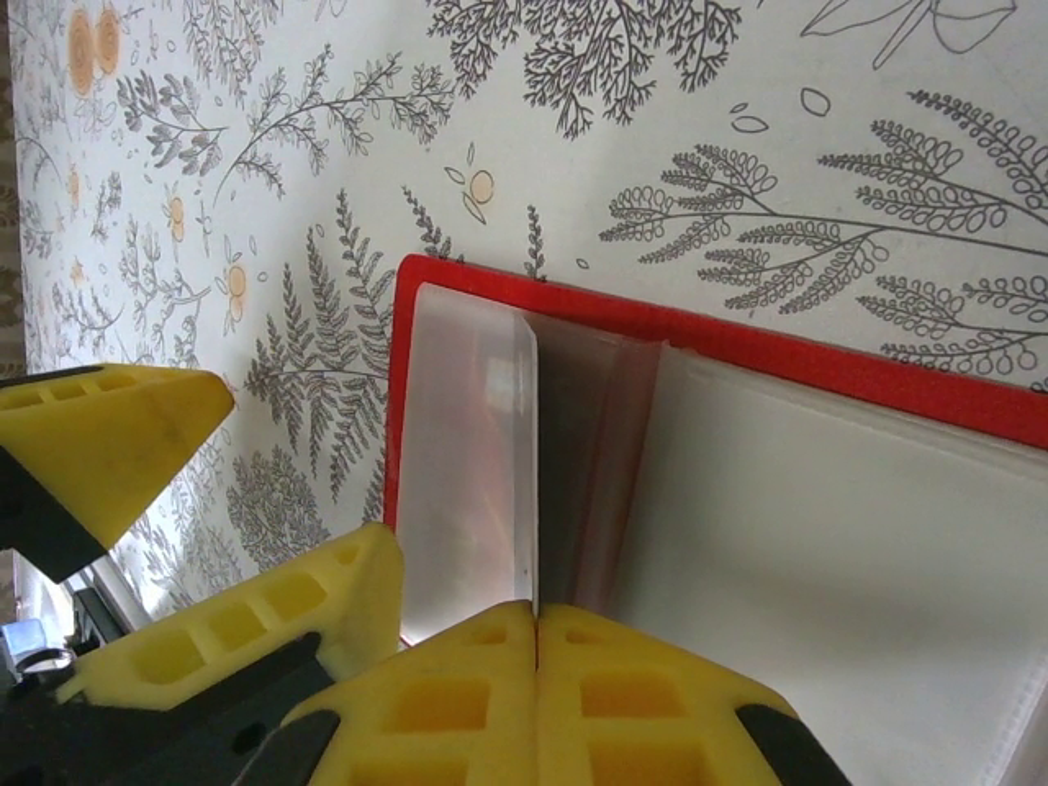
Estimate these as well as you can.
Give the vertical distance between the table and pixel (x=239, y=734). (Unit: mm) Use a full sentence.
Relative to the table, the height of pixel (x=239, y=734) is 61 millimeters.

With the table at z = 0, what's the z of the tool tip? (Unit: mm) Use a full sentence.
The fingertips are 35 millimeters off the table.

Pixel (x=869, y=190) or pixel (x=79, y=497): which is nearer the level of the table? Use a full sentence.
The one that's lower is pixel (x=869, y=190).

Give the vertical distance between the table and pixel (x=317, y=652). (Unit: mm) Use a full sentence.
Pixel (x=317, y=652) is 47 millimeters above the table.

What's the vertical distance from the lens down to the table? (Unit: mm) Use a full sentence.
The lens's height over the table is 104 millimeters.

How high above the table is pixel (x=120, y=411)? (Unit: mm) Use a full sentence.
Pixel (x=120, y=411) is 42 millimeters above the table.

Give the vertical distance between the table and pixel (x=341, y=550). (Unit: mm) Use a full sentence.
Relative to the table, the height of pixel (x=341, y=550) is 30 millimeters.

